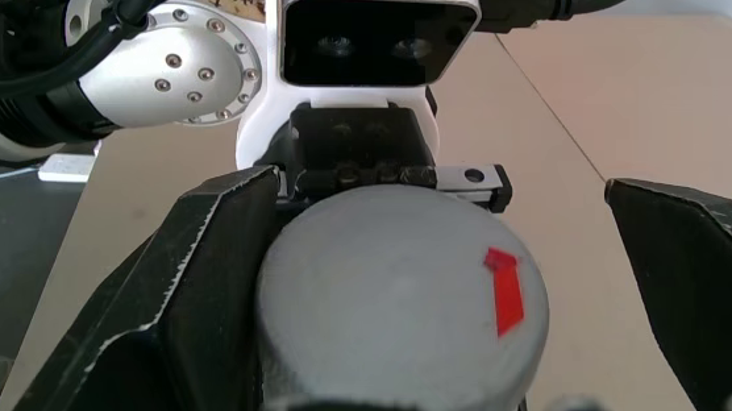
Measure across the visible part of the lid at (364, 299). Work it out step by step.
Real span ~ 4.5 cm
Opposite edges: (260, 278), (546, 337)
Apparent span = sqrt((546 - 260)**2 + (337 - 278)**2) = 292 px
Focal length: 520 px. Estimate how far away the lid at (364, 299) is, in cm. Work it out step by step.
Distance from the camera = focal length * real span / apparent span = 520 * 4.5 / 292 = 8.0 cm
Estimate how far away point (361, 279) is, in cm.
8.2
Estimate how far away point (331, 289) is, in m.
0.08
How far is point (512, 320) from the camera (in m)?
0.08
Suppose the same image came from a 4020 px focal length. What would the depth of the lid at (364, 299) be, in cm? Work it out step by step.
Distance from the camera = focal length * real span / apparent span = 4020 * 4.5 / 292 = 62.0 cm
